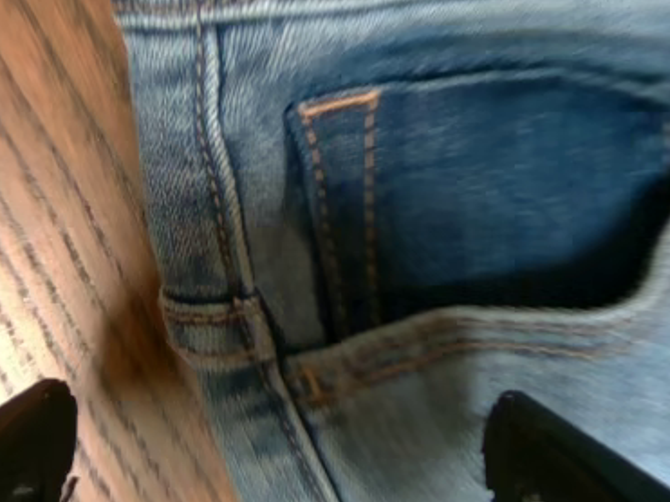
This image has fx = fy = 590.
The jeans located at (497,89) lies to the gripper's right.
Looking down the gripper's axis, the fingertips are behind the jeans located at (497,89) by 2.4cm.
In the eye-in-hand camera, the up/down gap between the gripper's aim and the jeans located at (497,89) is 4.7cm up.
